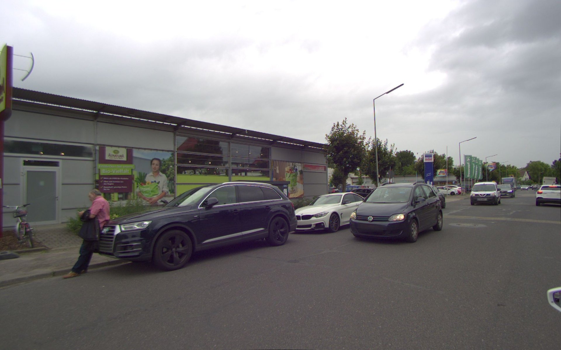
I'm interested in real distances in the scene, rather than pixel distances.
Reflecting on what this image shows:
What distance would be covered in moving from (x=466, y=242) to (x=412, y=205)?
154 cm

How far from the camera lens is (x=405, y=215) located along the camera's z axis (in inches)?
311

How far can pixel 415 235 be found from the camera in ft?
25.7

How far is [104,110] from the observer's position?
506 inches

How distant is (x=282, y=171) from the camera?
22.2m

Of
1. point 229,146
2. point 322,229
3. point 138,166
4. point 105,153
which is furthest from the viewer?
point 229,146

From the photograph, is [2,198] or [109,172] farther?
[109,172]

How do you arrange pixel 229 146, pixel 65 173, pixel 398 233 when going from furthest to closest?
pixel 229 146
pixel 65 173
pixel 398 233

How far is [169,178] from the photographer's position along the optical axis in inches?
603

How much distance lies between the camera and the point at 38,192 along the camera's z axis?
37.3ft

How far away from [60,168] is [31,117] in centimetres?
212

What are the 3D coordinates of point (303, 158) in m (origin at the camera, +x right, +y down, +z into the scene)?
(1.76, -1.54, 24.41)

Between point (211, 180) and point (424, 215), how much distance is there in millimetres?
12292

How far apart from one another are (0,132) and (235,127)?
1007 cm

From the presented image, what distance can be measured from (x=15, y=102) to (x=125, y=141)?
158 inches

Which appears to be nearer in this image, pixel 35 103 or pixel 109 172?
pixel 35 103

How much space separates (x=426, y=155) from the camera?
40249 mm

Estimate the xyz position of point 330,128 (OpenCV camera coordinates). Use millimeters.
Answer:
(3643, -3613, 22065)

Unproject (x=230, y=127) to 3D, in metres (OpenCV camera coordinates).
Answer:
(-3.11, -2.83, 17.00)

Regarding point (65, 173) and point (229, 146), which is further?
point (229, 146)

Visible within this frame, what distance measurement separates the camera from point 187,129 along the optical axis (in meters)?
16.3

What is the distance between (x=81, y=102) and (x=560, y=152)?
67.3 m

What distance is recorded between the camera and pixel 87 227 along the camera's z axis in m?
5.69
